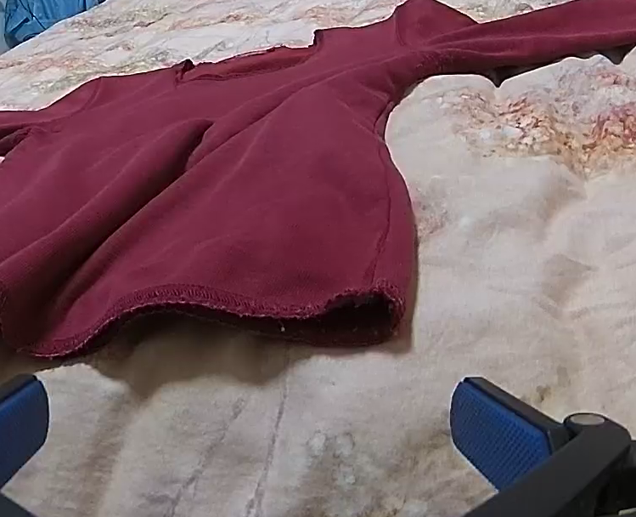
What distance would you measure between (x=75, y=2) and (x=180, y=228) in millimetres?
2710

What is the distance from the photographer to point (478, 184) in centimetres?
32.2

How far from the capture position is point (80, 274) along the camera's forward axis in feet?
0.99

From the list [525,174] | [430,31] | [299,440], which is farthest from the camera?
[430,31]

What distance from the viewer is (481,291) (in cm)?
24.8

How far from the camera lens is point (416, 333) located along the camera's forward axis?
23.6cm

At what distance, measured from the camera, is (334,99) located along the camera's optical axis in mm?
409

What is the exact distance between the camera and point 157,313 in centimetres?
27.0

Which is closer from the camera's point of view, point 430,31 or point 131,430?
point 131,430

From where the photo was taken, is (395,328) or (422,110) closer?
(395,328)

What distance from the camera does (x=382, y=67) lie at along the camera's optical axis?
0.47m

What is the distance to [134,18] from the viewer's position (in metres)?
1.46

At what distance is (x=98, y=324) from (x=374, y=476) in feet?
0.44

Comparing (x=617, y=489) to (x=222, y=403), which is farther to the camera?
(x=222, y=403)

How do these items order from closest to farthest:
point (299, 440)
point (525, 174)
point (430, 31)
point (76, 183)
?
1. point (299, 440)
2. point (525, 174)
3. point (76, 183)
4. point (430, 31)

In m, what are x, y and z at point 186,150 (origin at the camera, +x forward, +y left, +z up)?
(0.427, 0.091, 0.074)

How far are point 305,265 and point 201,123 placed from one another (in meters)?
0.24

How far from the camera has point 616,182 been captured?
1.007ft

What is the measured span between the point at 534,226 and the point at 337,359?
0.12 metres

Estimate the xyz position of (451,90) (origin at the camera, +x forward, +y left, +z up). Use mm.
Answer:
(443, -99, 121)

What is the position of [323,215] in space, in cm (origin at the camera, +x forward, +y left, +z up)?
(30.3, -0.3, 2.1)

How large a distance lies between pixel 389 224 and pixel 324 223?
0.107 ft

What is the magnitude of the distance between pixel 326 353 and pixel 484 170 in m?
0.15
